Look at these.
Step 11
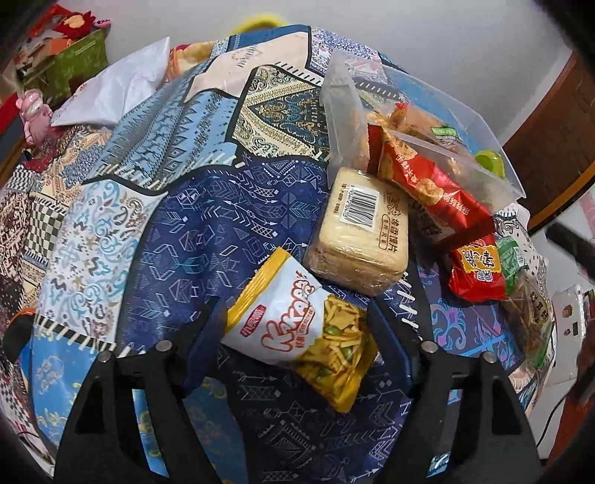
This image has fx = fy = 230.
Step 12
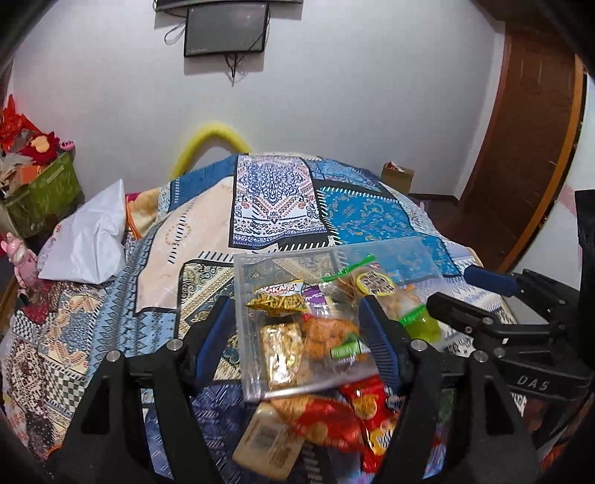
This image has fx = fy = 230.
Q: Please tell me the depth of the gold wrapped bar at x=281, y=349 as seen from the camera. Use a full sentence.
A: The picture puts the gold wrapped bar at x=281, y=349 at a depth of 8.6 inches.
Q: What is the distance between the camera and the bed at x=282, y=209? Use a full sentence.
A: Relative to the camera, the bed at x=282, y=209 sits at a depth of 16.8 inches.
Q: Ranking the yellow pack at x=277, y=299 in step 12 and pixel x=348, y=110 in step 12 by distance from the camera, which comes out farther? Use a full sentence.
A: Of the yellow pack at x=277, y=299 in step 12 and pixel x=348, y=110 in step 12, the more remote from the camera is pixel x=348, y=110 in step 12.
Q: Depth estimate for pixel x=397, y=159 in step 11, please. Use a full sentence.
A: Pixel x=397, y=159 in step 11 is at a depth of 4.9 inches.
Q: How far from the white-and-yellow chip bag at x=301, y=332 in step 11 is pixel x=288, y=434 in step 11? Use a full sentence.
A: The straight-line distance between pixel x=288, y=434 in step 11 and the white-and-yellow chip bag at x=301, y=332 in step 11 is 2.4 inches.
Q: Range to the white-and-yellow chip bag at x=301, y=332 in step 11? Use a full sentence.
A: The estimated depth of the white-and-yellow chip bag at x=301, y=332 in step 11 from the camera is 4.2 inches.
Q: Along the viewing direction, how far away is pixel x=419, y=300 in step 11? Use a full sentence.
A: Measured from the camera, pixel x=419, y=300 in step 11 is 5.6 inches away.
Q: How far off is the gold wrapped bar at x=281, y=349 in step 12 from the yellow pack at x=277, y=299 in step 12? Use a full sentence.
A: The 3D distance between the yellow pack at x=277, y=299 in step 12 and the gold wrapped bar at x=281, y=349 in step 12 comes to 2.1 inches.
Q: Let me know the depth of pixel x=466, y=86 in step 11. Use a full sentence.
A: From the lens, pixel x=466, y=86 in step 11 is about 39.0 inches away.
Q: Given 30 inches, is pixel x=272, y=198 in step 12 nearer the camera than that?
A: yes
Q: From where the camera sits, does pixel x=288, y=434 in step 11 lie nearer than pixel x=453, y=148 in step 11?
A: yes
